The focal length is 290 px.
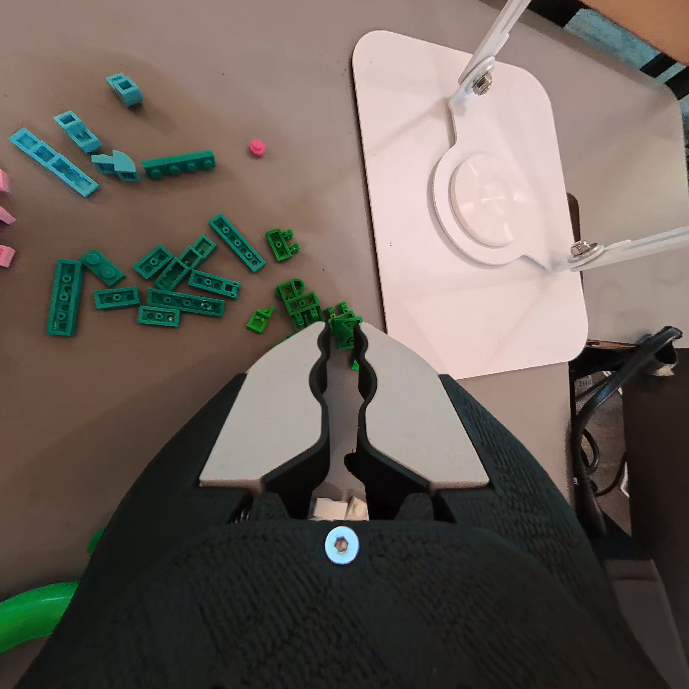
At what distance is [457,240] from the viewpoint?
18.3 cm

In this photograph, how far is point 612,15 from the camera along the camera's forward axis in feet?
0.79

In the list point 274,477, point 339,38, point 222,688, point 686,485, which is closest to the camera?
point 222,688

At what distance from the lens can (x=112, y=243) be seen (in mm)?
132

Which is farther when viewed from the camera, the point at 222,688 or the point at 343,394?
the point at 343,394

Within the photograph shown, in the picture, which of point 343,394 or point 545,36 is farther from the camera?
point 545,36

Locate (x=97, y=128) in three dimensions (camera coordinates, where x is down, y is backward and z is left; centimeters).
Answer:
(-10.0, -13.4, 11.5)

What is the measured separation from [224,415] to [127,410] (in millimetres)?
80

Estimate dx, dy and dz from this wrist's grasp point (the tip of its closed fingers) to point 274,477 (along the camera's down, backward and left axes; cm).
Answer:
(3.8, 8.0, 1.5)

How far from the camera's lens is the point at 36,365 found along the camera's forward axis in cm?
12.0

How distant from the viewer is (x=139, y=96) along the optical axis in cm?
13.5

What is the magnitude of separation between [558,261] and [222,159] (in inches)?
9.05

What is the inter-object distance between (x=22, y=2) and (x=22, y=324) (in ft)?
0.48

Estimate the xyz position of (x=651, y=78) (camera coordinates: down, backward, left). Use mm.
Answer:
(-261, -284, -302)

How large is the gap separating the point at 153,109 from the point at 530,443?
29.2cm

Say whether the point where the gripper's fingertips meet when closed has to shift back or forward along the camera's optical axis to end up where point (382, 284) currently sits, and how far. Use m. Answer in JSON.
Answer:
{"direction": "forward", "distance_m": 0.025}

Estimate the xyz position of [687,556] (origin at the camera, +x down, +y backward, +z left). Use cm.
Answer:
(15.9, -21.7, -25.8)

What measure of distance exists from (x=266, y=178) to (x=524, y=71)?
0.23 meters

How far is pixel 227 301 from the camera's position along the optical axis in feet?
0.48

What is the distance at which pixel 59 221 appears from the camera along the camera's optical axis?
0.13 meters

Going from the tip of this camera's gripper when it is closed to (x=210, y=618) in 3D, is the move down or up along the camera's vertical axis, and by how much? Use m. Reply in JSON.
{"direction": "down", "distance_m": 0.048}

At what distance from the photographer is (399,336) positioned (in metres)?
0.17

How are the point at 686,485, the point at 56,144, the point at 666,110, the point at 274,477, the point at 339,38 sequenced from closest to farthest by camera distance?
the point at 274,477, the point at 56,144, the point at 339,38, the point at 686,485, the point at 666,110

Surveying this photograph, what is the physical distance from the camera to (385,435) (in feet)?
0.24

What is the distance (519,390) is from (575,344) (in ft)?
0.20

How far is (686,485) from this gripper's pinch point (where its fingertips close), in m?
0.30

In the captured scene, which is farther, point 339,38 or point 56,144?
point 339,38
